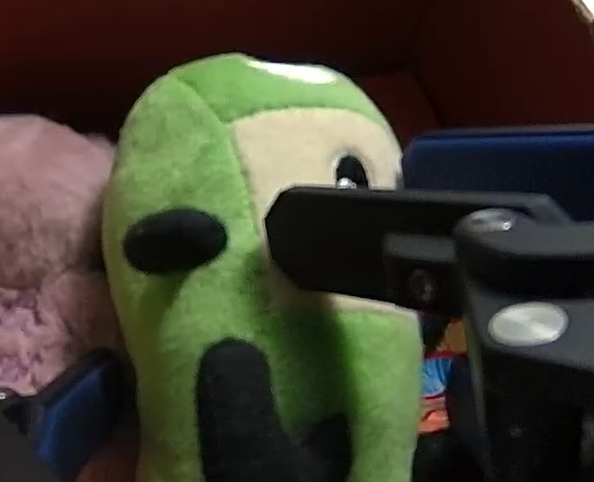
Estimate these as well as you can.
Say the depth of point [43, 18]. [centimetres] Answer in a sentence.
Point [43, 18] is at a depth of 16.8 centimetres.
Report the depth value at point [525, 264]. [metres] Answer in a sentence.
The distance from the camera to point [525, 264] is 0.067 metres.
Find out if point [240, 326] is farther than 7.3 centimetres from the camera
Yes
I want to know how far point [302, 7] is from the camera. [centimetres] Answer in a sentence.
The range from the camera to point [302, 7] is 20.4 centimetres.
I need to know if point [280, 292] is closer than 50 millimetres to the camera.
No
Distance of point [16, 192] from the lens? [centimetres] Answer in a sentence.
Relative to the camera, point [16, 192] sits at a depth of 14.9 centimetres.
